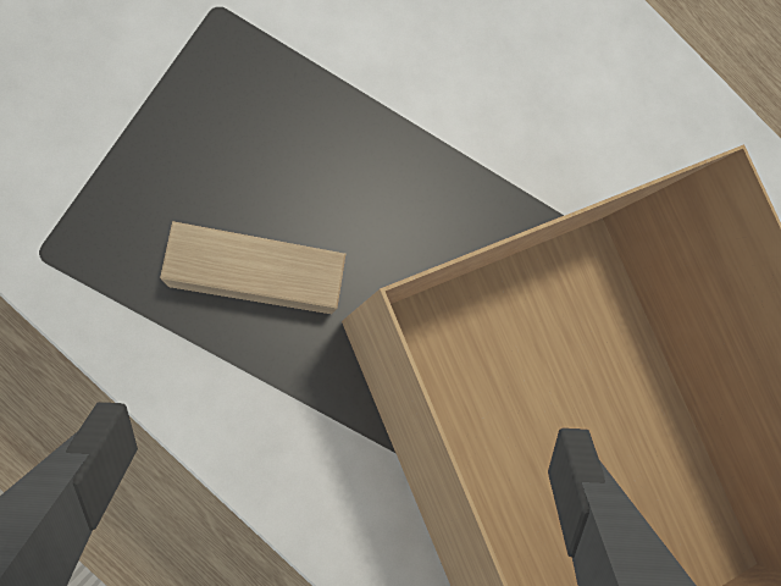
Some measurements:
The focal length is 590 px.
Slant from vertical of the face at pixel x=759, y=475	0 degrees
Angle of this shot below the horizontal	75 degrees
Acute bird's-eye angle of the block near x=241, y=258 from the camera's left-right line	8 degrees
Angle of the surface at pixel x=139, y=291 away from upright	90 degrees
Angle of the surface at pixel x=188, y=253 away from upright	90 degrees
